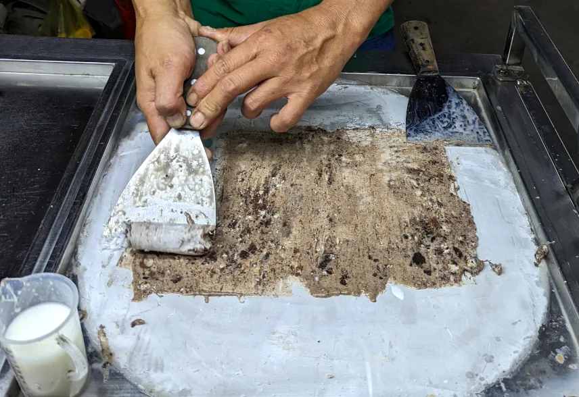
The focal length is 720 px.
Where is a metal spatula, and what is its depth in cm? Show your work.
Position in the image: (172, 189)
Edge pixels: (155, 250), (210, 39)
Size in the image = sqrt((210 - 155)^2 + (250 - 39)^2) = 218 px
Real size: about 21.0 cm
Depth = focal length * real size / size in the image = 720 * 21.0 / 218 = 69.4 cm
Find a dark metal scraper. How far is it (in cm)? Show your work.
Position in the image: (437, 98)
Edge pixels: (404, 22), (456, 142)
Size in the image = sqrt((456 - 404)^2 + (142 - 22)^2) = 131 px
Real size: about 14.8 cm
Depth = focal length * real size / size in the image = 720 * 14.8 / 131 = 81.3 cm
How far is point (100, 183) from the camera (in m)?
0.743
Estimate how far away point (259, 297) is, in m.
0.661
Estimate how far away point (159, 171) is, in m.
0.709
